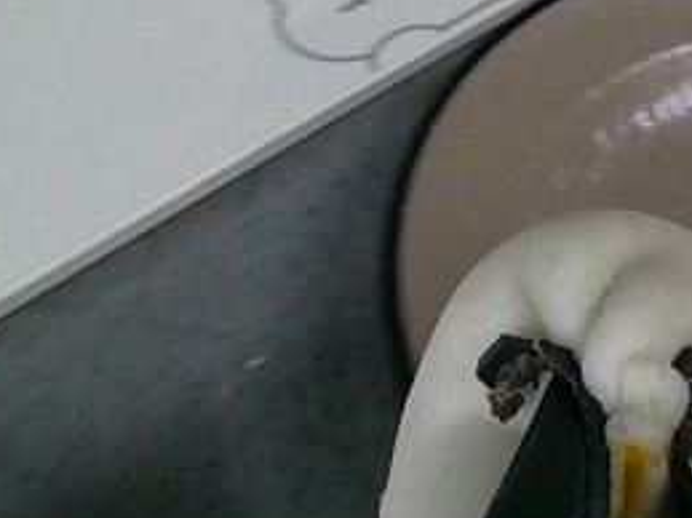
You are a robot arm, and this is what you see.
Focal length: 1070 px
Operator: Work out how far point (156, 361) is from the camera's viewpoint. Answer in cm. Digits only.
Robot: 28.9
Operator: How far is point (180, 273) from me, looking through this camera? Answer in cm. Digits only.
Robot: 30.4
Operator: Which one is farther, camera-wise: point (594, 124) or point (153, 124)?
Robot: point (153, 124)
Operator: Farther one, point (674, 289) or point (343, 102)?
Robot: point (343, 102)
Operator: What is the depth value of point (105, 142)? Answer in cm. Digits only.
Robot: 33.7
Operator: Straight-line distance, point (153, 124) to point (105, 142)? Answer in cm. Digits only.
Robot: 1.5
